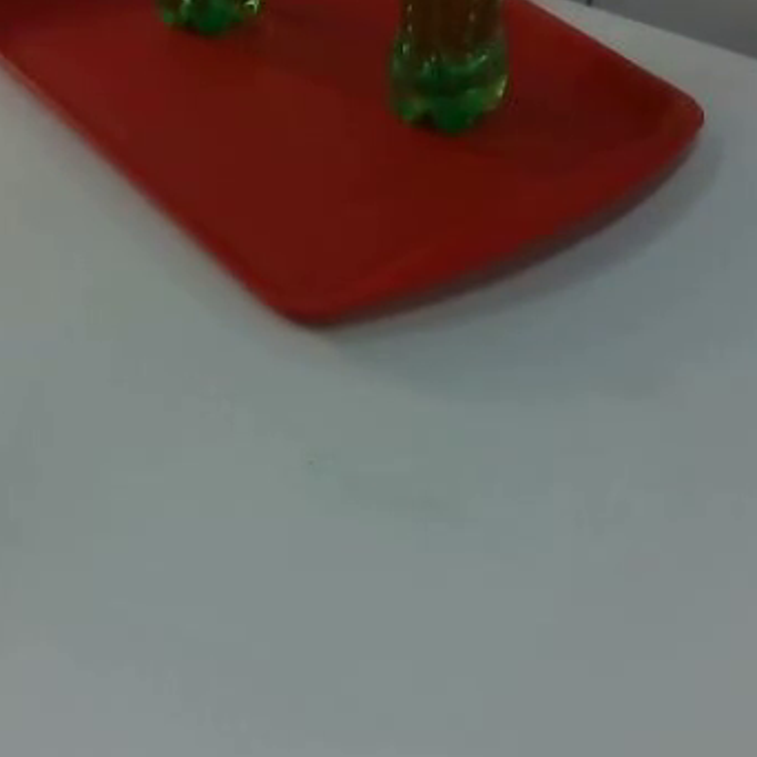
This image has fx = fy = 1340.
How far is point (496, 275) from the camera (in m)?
0.60
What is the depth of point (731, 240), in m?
0.62
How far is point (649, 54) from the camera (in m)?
0.72
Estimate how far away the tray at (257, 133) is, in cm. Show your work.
Real size ≈ 29.0 cm
Opposite edges: (87, 137), (691, 137)
Size in pixels = 691 - 87 = 604 px
Distance from the camera = focal length * real size / size in pixels = 1340 * 29.0 / 604 = 64.3 cm
